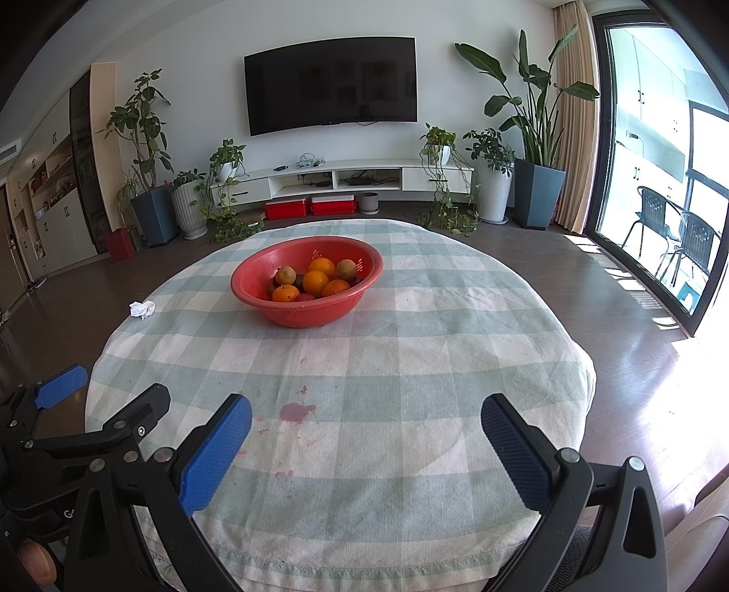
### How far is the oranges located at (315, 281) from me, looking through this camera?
About 36.7 centimeters

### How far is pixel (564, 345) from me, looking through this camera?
About 28.0 centimeters

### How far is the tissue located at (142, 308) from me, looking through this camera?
About 35.6 centimeters

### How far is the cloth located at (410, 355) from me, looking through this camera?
About 29.3 centimeters

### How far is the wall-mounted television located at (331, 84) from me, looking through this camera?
About 158.6 centimeters

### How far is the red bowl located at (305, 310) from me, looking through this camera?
About 29.0 centimeters

